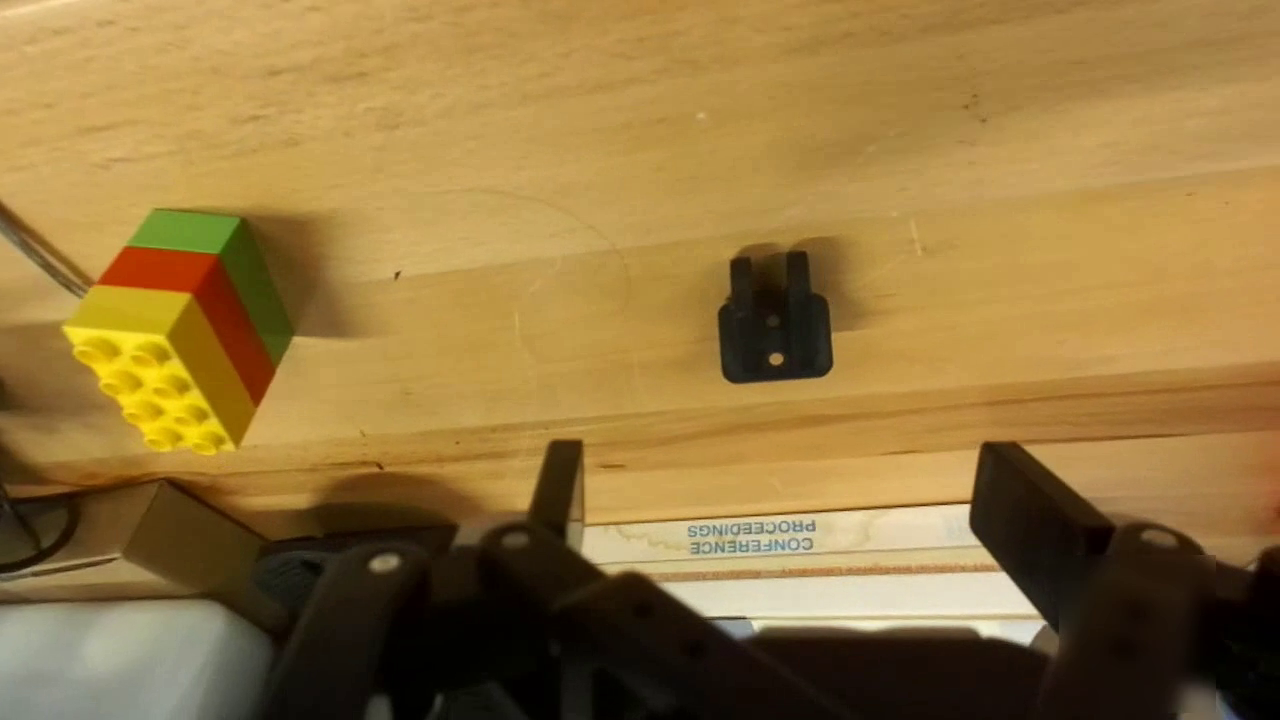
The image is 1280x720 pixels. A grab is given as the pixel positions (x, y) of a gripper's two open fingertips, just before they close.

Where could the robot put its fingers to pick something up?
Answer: [[687, 309], [857, 293]]

